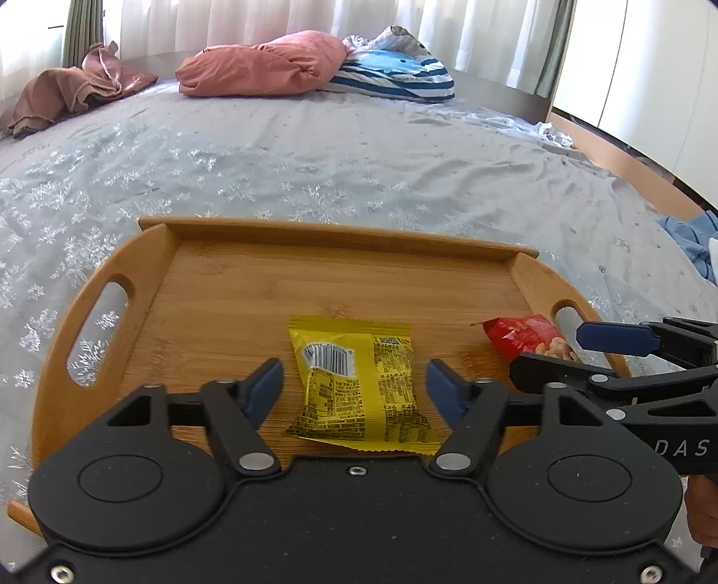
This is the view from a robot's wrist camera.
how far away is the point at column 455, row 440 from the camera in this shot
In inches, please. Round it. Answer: 3 in.
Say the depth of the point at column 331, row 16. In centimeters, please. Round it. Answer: 111 cm.
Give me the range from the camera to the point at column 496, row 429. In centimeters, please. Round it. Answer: 7 cm.
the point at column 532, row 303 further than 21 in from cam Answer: No.
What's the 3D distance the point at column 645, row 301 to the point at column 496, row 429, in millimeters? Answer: 411 mm.
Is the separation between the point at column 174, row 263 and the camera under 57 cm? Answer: Yes.
